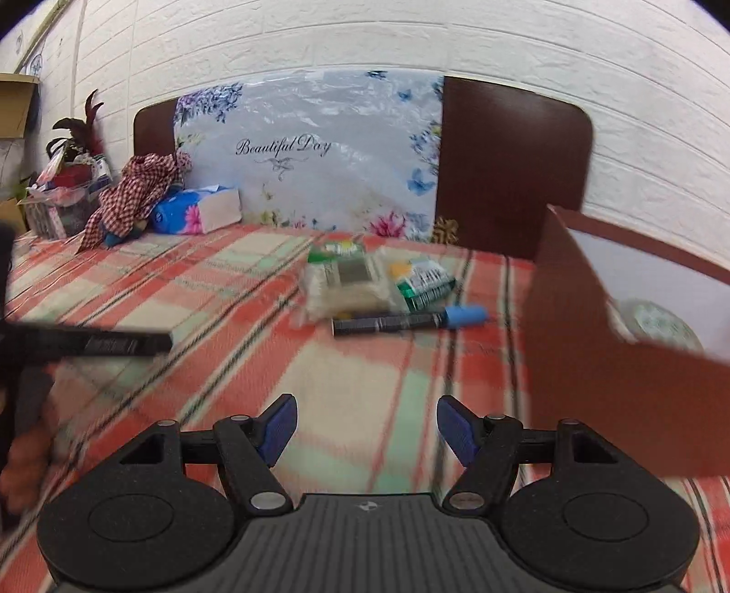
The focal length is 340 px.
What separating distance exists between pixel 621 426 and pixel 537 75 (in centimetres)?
44.1

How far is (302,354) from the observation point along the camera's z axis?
24.6 centimetres

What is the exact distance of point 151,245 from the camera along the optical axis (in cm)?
43.3

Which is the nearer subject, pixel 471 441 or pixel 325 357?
pixel 471 441

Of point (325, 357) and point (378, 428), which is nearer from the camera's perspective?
point (378, 428)

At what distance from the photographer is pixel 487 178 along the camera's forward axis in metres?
0.403

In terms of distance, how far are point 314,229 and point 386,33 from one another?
0.327m

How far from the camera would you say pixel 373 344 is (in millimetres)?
263

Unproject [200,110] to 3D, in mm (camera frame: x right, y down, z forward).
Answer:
(-297, -366, 453)

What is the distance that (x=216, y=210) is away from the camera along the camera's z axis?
0.475 m

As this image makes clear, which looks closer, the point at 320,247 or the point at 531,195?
the point at 320,247

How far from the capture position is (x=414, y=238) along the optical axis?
476mm

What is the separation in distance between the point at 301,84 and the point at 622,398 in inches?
20.52

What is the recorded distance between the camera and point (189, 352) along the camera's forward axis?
0.236m

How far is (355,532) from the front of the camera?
0.049 metres

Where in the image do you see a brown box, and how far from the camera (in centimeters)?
(616, 379), 11.6 centimeters

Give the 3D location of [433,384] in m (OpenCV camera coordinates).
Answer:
(0.043, 0.044, 0.227)
